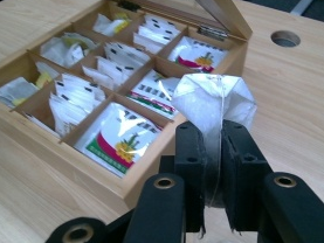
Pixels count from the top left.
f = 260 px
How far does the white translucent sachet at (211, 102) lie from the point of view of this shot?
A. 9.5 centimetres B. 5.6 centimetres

A

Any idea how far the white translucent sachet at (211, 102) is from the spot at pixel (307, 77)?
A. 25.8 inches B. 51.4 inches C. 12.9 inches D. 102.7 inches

C

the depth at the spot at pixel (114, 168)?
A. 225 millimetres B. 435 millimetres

A

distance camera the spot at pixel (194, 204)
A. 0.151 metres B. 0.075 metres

B

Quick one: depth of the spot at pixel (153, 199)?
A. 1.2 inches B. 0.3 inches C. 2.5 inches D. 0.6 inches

C

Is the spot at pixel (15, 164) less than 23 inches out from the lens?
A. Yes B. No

A

